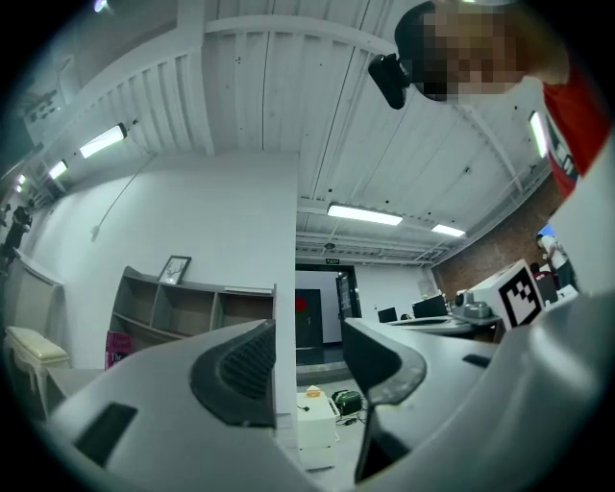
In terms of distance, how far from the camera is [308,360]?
2868 millimetres

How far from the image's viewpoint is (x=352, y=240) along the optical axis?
9.256 feet

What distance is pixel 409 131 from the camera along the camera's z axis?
1.21m

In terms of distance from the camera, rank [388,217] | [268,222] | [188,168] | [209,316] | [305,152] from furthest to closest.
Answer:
1. [388,217]
2. [305,152]
3. [188,168]
4. [268,222]
5. [209,316]

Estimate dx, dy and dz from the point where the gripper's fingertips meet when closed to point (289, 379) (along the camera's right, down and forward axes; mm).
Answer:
(-94, 546, 399)

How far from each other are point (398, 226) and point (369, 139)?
1869 mm

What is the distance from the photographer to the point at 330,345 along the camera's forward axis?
3160 mm

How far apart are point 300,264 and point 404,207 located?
2542mm

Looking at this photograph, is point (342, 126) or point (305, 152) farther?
point (305, 152)

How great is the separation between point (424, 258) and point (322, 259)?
333.2 centimetres

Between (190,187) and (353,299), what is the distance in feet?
11.84

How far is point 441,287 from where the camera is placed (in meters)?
3.43

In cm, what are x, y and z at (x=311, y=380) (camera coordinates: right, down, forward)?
(5.8, 268.6, 226.8)

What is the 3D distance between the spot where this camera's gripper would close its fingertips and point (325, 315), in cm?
376.8

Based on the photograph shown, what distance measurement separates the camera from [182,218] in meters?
0.83

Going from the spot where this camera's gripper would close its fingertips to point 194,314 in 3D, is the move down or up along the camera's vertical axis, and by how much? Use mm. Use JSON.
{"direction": "down", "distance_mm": 289}

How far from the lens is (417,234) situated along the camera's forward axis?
9.485ft

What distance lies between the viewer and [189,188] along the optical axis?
99.2 centimetres

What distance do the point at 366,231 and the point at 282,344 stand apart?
2.62 metres

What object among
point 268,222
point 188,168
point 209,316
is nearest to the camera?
point 209,316

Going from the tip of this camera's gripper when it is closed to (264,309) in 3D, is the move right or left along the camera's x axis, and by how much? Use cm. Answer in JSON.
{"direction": "left", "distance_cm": 22.5}

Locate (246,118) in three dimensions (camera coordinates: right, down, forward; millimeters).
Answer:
(-654, -1334, 1159)

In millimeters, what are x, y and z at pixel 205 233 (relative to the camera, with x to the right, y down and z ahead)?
(-667, -81, 815)

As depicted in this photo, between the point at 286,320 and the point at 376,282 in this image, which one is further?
the point at 376,282

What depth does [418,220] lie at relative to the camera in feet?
8.20

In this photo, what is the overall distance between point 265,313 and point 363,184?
2.01m

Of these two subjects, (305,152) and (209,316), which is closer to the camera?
(209,316)
